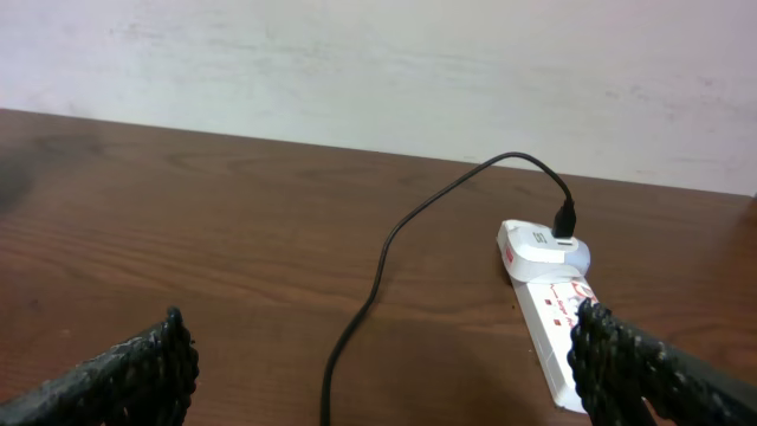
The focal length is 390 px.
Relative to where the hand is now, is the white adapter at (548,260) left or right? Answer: From what I can see, right.
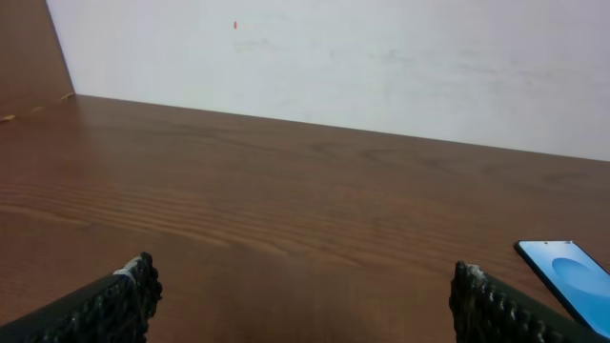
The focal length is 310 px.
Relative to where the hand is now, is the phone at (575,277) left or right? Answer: From what I can see, right.
